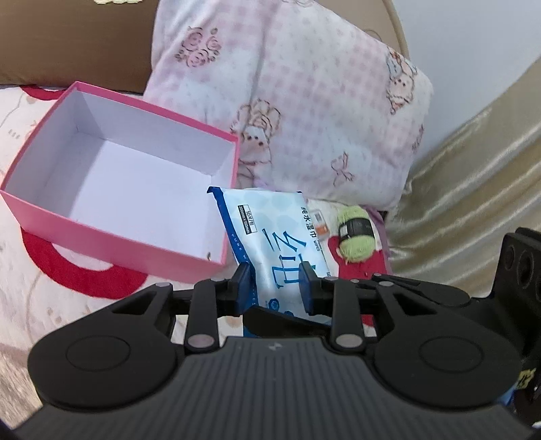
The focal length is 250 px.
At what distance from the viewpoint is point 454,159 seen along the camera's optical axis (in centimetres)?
73.4

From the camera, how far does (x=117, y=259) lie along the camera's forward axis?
26.9 centimetres

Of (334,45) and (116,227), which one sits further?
(334,45)

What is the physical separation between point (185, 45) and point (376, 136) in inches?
16.45

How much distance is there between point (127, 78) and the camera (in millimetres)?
372

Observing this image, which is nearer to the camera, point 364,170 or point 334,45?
point 334,45

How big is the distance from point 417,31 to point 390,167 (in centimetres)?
38.0

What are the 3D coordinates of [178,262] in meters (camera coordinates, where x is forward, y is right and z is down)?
(0.263, -0.105, 0.059)

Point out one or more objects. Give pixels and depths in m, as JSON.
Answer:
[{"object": "wipes pack", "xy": [277, 237], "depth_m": 0.152}, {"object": "pillow", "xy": [304, 102], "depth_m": 0.433}]

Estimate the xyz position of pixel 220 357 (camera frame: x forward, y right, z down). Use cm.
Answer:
(5.3, -1.3, 3.6)

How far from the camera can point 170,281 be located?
31.7 cm

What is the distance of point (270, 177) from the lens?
1.588 ft

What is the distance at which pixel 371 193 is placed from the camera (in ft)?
1.848

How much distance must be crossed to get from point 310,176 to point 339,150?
82 mm

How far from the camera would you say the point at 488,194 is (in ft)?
2.033

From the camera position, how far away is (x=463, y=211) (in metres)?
0.695

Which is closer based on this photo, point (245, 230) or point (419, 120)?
point (245, 230)

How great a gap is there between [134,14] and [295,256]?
0.472m
